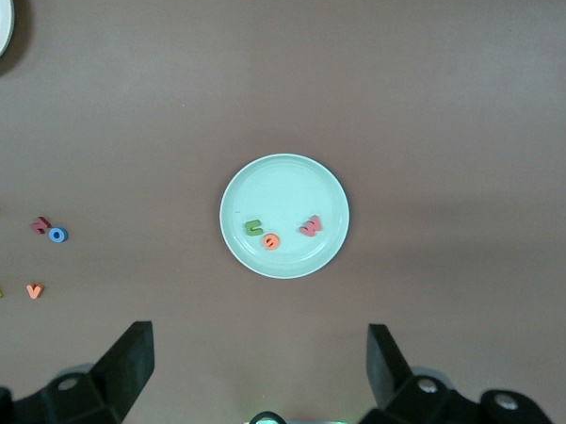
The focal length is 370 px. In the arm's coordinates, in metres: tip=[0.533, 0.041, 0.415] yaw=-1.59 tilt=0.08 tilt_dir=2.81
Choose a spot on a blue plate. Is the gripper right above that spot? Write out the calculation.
Blue plate: pixel (282, 188)
Spot straight below the gripper: (284, 187)
Offset right in the image ≈ -0.003 m
Offset up in the image ≈ -0.002 m
Image right, in the arm's axes = (cos(yaw), sin(yaw)) = (cos(-1.59), sin(-1.59)) = (-0.019, -1.000)
Image up, in the arm's axes = (-sin(yaw), cos(yaw)) = (1.000, -0.019)
Move = offset right × image right + offset up × image up = -0.003 × (-0.019, -1.000) + (-0.002) × (1.000, -0.019) = (-0.002, 0.003) m
Target = tip + move = (0.533, 0.041) + (-0.002, 0.003) = (0.531, 0.044) m
Length of the move = √((-0.002)² + 0.003²) = 0.004 m
Lined up (within 0.02 m)? 0.004 < 0.02, so yes
